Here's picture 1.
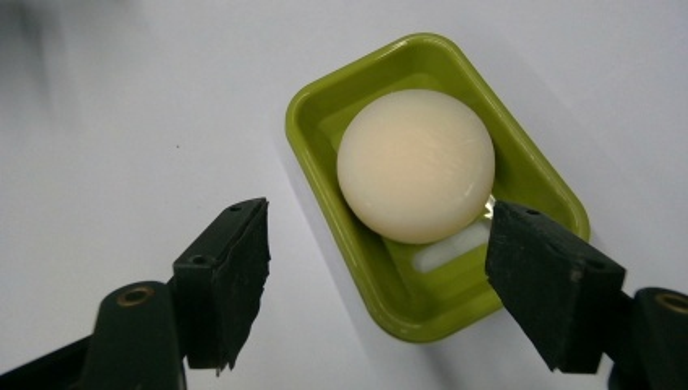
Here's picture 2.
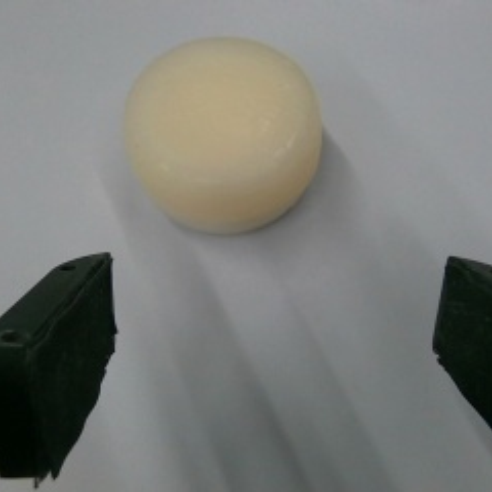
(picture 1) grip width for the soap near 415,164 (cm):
6.6
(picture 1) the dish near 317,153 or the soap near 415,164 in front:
soap
